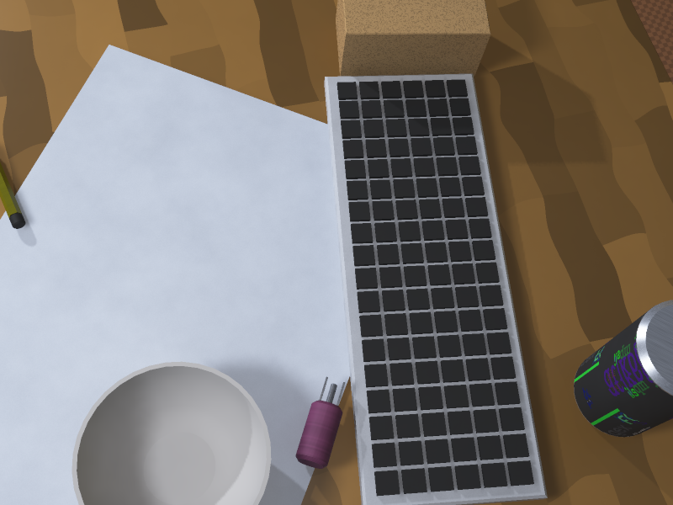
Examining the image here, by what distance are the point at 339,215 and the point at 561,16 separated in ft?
1.000

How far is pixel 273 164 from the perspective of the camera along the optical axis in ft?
2.190

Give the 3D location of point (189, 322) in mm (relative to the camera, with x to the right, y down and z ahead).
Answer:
(-110, 53, 608)

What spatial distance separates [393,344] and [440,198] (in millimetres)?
132

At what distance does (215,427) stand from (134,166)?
225 mm

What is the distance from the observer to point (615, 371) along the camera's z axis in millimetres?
535

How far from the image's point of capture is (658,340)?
50.2 cm

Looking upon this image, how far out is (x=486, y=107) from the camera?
2.327ft

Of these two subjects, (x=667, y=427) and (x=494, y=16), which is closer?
(x=667, y=427)

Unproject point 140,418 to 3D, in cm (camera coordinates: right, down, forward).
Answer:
(-13.6, 11.6, 56.4)

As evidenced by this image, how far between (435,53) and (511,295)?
21.6 cm

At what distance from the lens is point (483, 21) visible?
67.1cm

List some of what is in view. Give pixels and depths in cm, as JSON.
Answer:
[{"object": "bowl", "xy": [172, 441], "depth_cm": 56.8}, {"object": "charger", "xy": [320, 430], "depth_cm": 55.6}]

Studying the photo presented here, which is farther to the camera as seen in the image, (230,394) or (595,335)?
(595,335)

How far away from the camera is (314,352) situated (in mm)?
606

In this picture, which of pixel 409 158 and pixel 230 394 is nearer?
pixel 230 394

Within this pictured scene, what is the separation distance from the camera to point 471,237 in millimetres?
640

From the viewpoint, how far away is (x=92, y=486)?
52.7 centimetres
